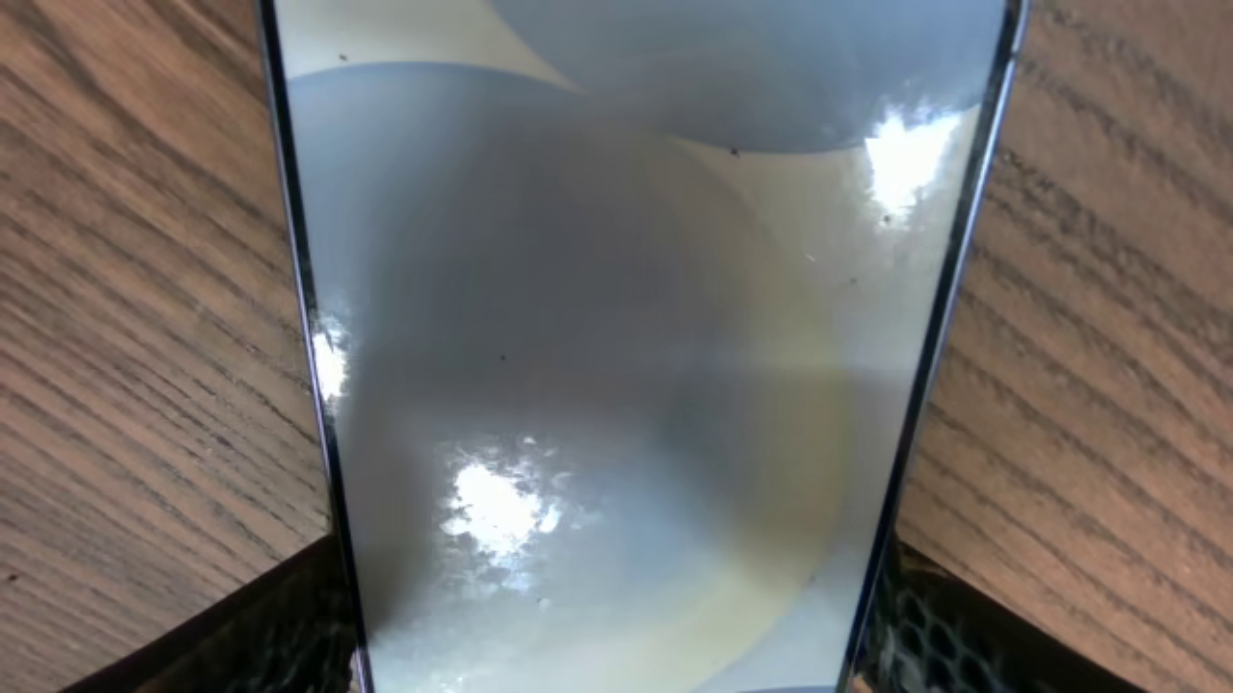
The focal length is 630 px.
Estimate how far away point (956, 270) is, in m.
0.073
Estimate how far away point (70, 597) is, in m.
0.103
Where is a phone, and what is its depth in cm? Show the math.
Location: (617, 385)
Edge pixels: (314, 346), (941, 346)
Span in pixels = 941 - 314 = 627 px
True span ~ 7.5 cm
Depth = focal length * true span / span in pixels = 630 * 7.5 / 627 = 7.5 cm
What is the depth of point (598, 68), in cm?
6.4
